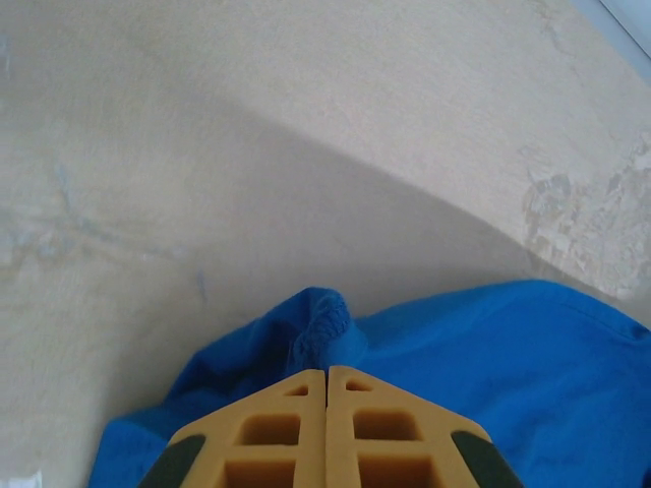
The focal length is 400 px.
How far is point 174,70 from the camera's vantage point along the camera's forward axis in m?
0.160

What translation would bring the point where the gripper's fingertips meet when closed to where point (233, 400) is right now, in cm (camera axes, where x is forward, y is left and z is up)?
(7.1, 3.7, -3.2)

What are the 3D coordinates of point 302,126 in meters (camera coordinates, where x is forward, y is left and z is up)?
(0.189, 0.009, 0.055)

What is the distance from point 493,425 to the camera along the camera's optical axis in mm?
262

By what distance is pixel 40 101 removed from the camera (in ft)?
0.460

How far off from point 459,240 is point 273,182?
0.124m

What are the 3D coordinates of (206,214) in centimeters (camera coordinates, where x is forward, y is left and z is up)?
(17.0, 4.9, 1.2)

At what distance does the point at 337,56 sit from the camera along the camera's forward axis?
195mm

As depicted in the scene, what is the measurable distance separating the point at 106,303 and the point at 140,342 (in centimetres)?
2.1

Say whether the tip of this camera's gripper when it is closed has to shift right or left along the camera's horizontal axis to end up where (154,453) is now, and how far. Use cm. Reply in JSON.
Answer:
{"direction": "left", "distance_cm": 6.6}

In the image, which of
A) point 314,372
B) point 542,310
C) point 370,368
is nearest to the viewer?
point 314,372

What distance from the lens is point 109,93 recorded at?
0.150 meters

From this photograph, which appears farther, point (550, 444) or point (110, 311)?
point (550, 444)

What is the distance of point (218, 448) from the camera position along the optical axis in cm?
6.0

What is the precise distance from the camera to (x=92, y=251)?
0.151 meters

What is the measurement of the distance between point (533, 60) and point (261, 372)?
10.33 inches

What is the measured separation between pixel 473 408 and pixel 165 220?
21.7 cm

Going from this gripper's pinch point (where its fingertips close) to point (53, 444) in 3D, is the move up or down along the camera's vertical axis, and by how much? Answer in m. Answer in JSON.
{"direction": "down", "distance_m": 0.043}

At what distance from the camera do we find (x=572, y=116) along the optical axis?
0.942 ft

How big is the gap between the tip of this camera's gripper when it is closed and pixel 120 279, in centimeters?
10.4

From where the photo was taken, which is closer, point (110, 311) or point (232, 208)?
point (110, 311)

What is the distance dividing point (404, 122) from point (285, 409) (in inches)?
7.10

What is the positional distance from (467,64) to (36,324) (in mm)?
253

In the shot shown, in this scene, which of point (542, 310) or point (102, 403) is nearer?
point (102, 403)

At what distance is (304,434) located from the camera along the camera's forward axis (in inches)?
2.51

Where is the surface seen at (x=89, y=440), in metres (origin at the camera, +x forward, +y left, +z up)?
(0.155, 0.092, -0.079)

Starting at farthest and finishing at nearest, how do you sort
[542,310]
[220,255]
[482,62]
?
[542,310], [482,62], [220,255]
